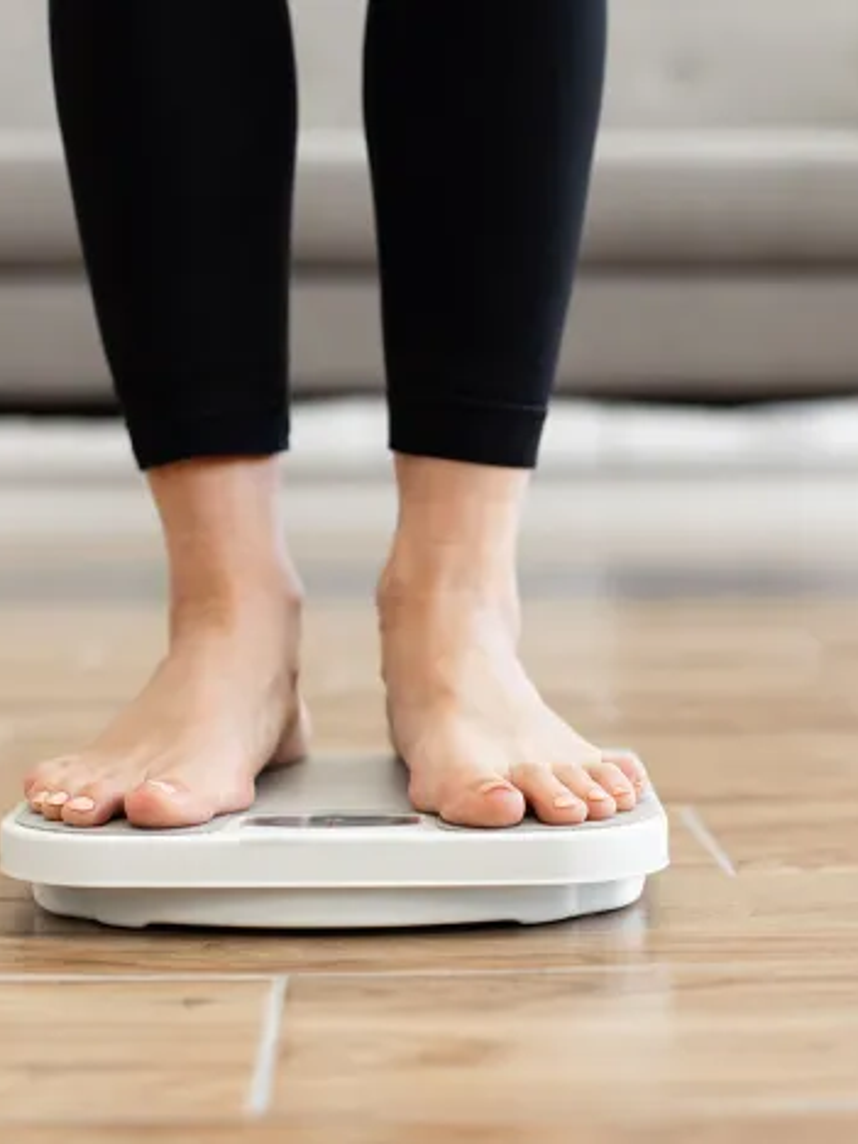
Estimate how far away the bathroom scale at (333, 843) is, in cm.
70.1
